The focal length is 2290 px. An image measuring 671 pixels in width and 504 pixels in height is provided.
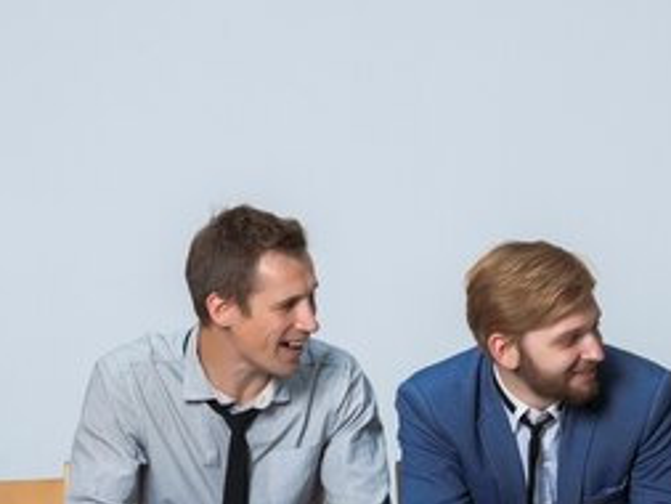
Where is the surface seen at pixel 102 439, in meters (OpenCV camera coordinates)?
(-0.36, 0.29, 3.55)

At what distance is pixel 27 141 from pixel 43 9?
29cm

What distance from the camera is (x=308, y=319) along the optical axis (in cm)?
349

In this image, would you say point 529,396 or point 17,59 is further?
point 17,59

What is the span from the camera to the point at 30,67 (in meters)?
5.00

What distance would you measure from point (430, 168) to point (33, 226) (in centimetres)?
88

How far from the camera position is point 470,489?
136 inches

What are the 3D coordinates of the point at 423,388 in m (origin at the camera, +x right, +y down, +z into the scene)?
(0.13, 0.21, 3.46)

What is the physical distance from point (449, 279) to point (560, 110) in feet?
1.46

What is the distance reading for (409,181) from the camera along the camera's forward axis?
501 cm

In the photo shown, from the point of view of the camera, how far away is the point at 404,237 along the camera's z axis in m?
5.02

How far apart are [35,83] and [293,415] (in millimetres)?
1652

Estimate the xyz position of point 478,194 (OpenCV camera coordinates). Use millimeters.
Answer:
(314, -125, 5012)

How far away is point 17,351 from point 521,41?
1.30 meters

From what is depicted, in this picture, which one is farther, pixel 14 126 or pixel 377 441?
pixel 14 126

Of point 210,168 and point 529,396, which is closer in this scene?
point 529,396

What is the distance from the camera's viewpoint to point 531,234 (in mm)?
5045

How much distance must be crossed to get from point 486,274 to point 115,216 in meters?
1.79

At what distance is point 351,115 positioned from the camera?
500 cm

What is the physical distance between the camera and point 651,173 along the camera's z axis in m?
5.00

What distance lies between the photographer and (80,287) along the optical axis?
5.06 m
